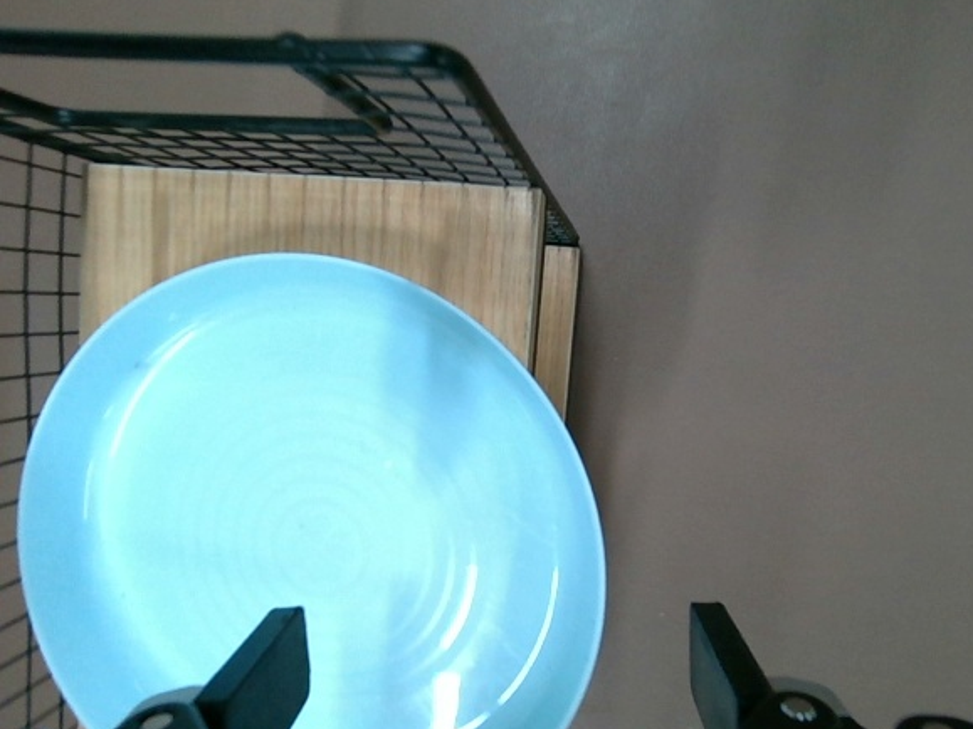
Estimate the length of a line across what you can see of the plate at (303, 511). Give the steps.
True size ≈ 17.5 cm
Edge pixels: (19, 517), (597, 517)
Size in the image = 597 - 19 = 578 px
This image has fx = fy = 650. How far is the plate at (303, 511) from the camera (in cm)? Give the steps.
Distance from the camera = focal length × true size / size in the image = 650 × 17.5 / 578 = 19.7 cm
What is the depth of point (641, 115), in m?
0.33
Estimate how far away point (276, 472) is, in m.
0.20
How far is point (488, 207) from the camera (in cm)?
18.9
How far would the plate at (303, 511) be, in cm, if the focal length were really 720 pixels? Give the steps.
Distance from the camera = focal length × true size / size in the image = 720 × 17.5 / 578 = 21.8 cm
